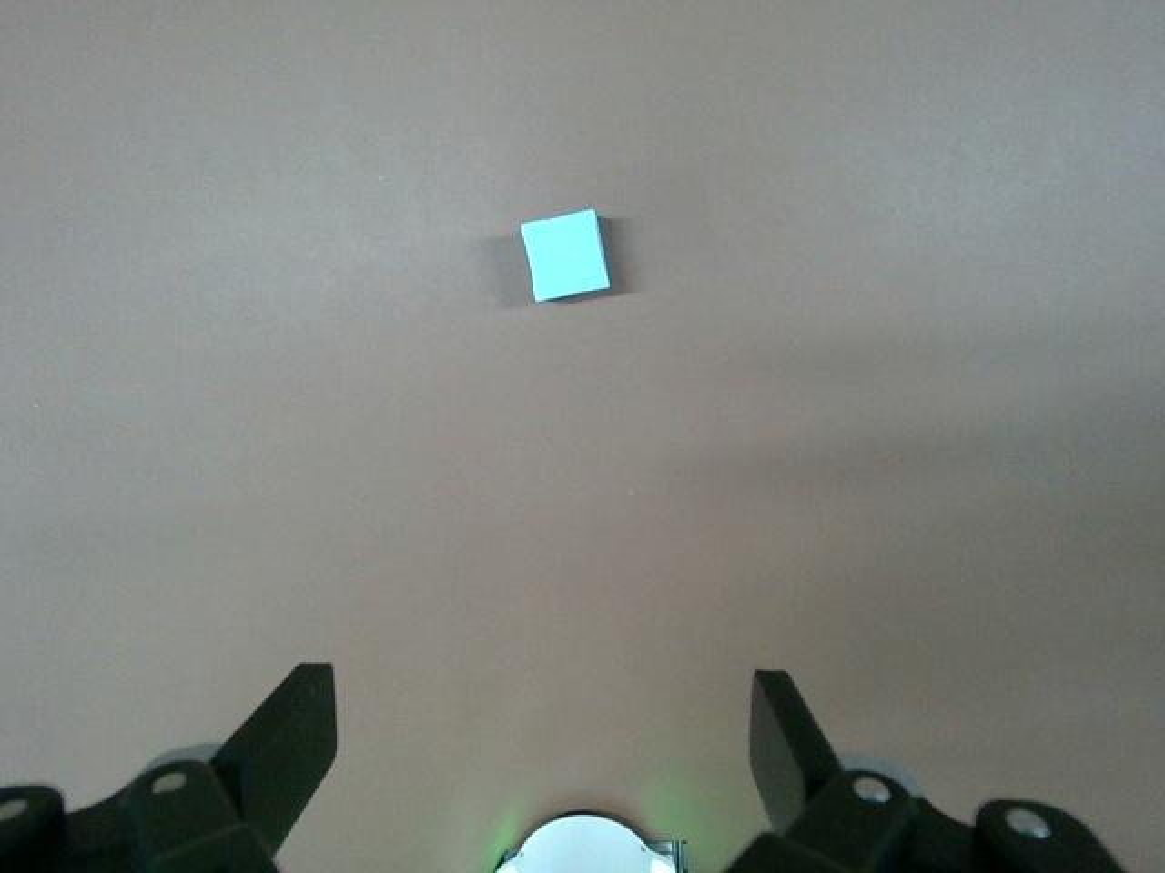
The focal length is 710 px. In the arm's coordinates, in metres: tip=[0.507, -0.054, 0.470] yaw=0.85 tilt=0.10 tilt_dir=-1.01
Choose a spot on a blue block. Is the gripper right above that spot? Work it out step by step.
Blue block: pixel (565, 246)
Where the gripper would land: (592, 416)
Offset right in the picture ≈ -0.019 m
Offset up in the picture ≈ 0.141 m
Picture right, in the arm's axes = (cos(yaw), sin(yaw)) = (cos(0.85), sin(0.85)) = (0.660, 0.751)
Picture up, in the arm's axes = (-sin(yaw), cos(yaw)) = (-0.751, 0.660)
Move = offset right × picture right + offset up × picture up = -0.019 × (0.660, 0.751) + 0.141 × (-0.751, 0.660) = (-0.118, 0.079) m
Target = tip + move = (0.507, -0.054) + (-0.118, 0.079) = (0.389, 0.025) m
Distance to move = √((-0.118)² + 0.079²) = 0.142 m
Lined up (within 0.02 m)? 0.142 ≥ 0.02, so no
